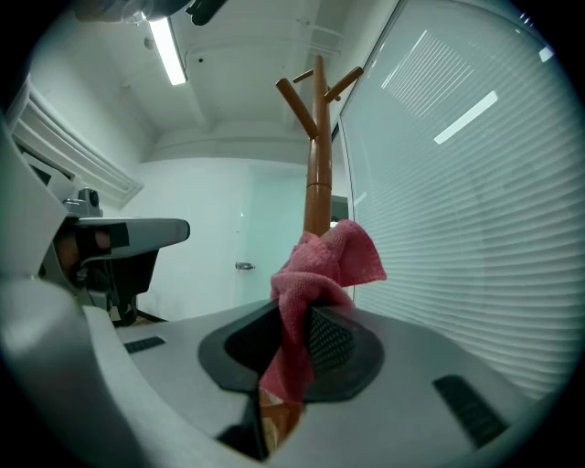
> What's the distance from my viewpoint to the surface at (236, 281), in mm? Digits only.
1330
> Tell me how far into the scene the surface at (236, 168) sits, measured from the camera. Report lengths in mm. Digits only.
1545
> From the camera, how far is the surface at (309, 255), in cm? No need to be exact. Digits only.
10
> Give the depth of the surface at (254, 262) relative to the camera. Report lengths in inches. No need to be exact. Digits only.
55
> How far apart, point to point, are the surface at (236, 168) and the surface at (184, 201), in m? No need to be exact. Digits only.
0.75
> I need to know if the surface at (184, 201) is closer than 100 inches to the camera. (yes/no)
yes
